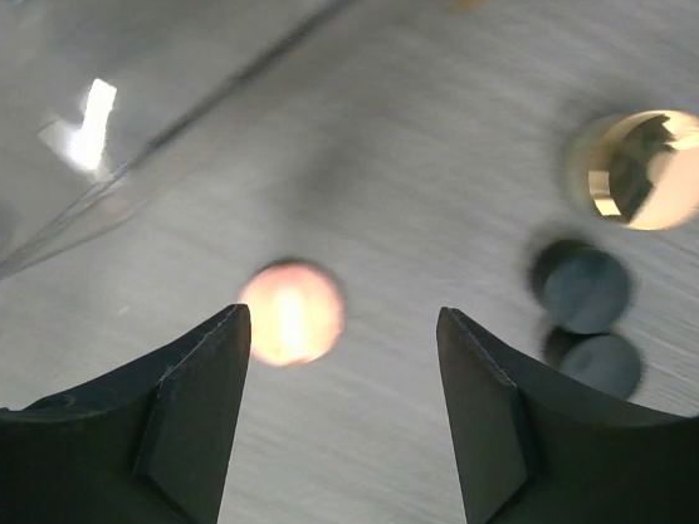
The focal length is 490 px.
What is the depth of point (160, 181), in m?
0.27
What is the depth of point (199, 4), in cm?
25.3
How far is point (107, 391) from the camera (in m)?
0.08
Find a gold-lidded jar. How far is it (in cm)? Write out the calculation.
Position in the image: (643, 171)
Edge pixels: (644, 112), (644, 229)
Apparent span = 229 − 112 = 117 px
Real span ≈ 5.3 cm
Distance from the camera = focal length × real span / apparent span = 490 × 5.3 / 117 = 22.2 cm
